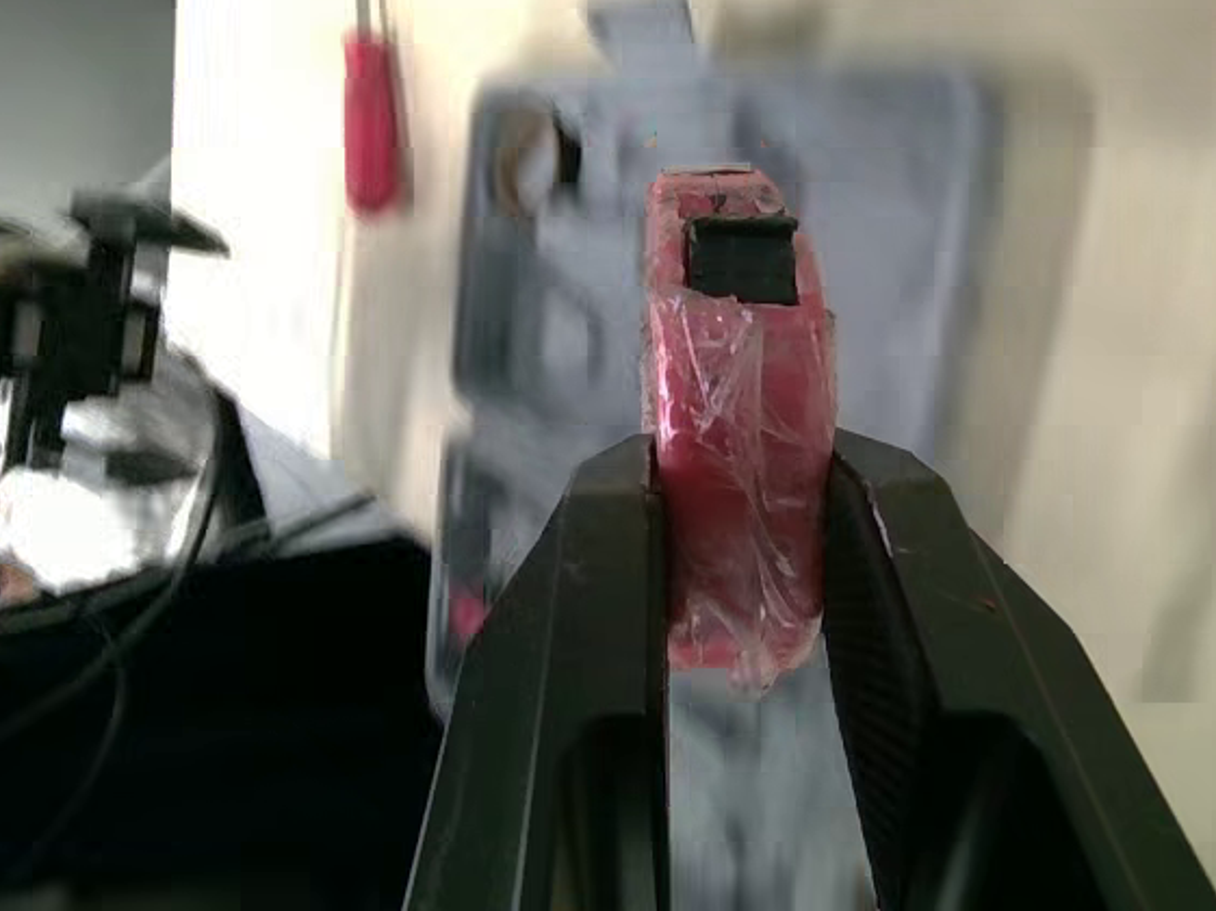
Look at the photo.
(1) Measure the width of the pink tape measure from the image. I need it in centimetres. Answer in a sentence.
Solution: It measures about 1.8 centimetres.
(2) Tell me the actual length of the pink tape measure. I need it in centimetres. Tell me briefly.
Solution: Roughly 6.2 centimetres at its longest.
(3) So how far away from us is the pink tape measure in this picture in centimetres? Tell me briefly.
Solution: Depth: 8.2 centimetres.
